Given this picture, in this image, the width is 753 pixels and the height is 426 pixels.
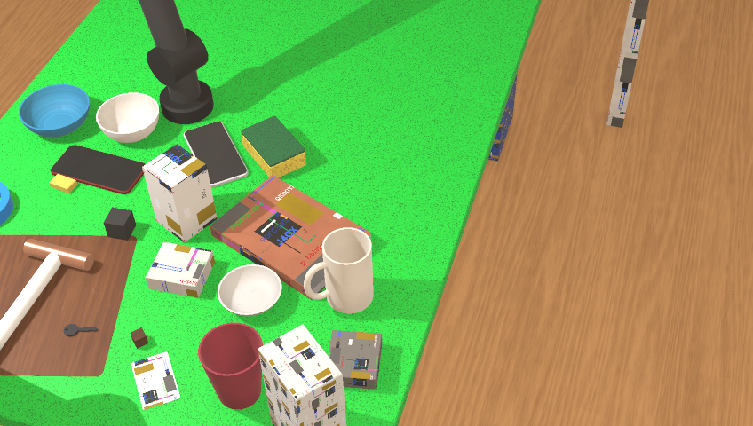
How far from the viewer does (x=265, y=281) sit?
1.562 metres

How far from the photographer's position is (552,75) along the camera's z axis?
11.047 feet

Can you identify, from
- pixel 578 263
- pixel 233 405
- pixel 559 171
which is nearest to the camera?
pixel 233 405

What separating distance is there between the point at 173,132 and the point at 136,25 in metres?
0.343

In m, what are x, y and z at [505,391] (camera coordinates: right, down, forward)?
(0.323, 0.447, 2.531)

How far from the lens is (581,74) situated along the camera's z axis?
11.047 ft

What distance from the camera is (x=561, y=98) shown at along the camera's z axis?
3.290 m

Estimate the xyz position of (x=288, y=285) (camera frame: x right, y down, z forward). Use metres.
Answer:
(-0.137, 0.112, 1.567)

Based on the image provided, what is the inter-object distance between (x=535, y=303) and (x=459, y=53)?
3.225 ft

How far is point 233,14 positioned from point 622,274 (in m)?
1.336

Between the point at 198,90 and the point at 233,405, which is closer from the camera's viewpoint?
the point at 233,405

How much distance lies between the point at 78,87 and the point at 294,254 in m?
0.566

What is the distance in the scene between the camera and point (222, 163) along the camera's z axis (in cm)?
174.3

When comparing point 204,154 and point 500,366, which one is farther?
point 500,366

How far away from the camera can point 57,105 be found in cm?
185.2

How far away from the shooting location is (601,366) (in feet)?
8.456

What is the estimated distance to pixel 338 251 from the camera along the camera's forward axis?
1.522m

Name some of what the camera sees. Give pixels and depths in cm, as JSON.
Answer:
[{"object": "cup", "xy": [232, 358], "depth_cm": 143.0}, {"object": "hammer", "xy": [40, 280], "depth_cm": 155.4}]
